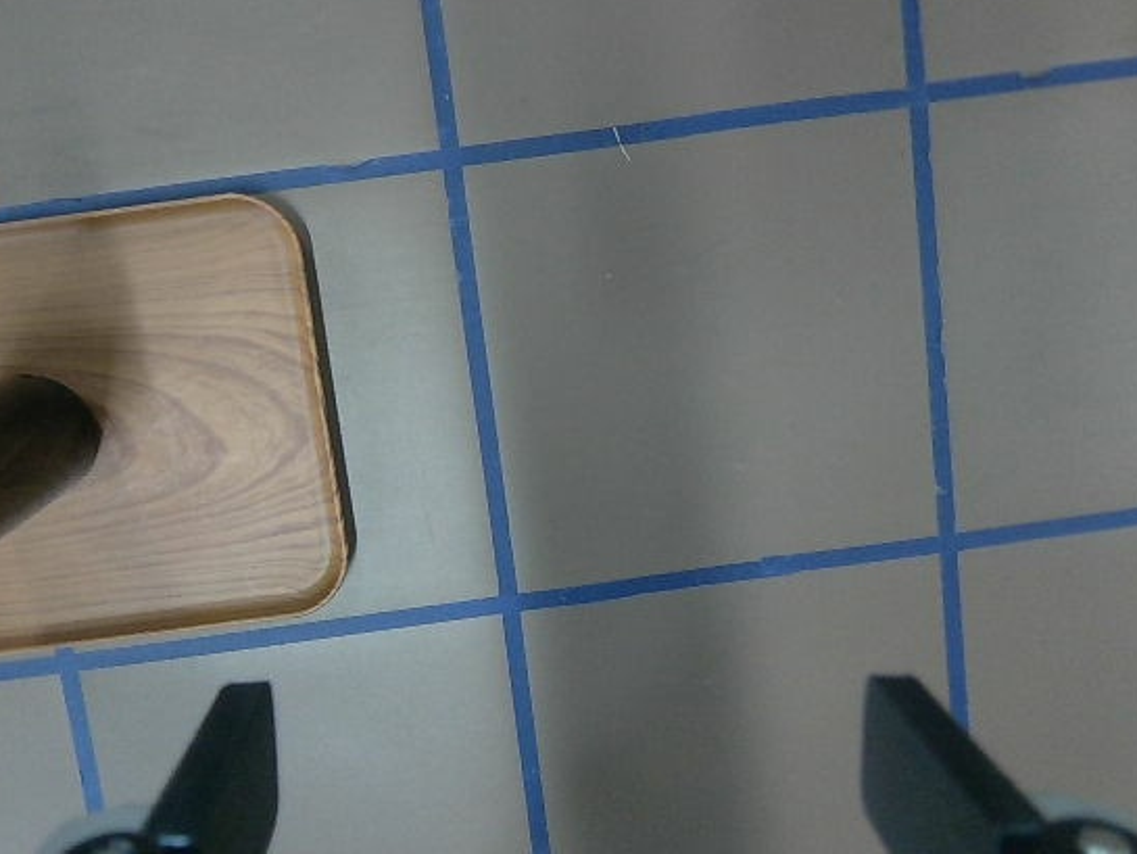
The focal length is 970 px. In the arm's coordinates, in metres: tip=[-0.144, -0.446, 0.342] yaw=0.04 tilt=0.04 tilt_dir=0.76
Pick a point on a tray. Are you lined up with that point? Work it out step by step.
Tray: at (192, 376)
Spot straight below the gripper: (494, 408)
Error right in the picture ≈ -0.158 m
Error up in the picture ≈ 0.021 m
Picture right, in the arm's axes = (cos(yaw), sin(yaw)) = (cos(0.04), sin(0.04)) = (0.999, 0.040)
Picture up, in the arm's axes = (-sin(yaw), cos(yaw)) = (-0.040, 0.999)
Move = error right * picture right + error up * picture up = -0.158 * (0.999, 0.040) + 0.021 * (-0.040, 0.999) = (-0.159, 0.015) m
Goal = tip + move = (-0.144, -0.446) + (-0.159, 0.015) = (-0.303, -0.431) m
Distance to move = sqrt((-0.159)^2 + 0.015^2) = 0.160 m
Lined up (within 0.02 m)? 0.160 >= 0.02, so no
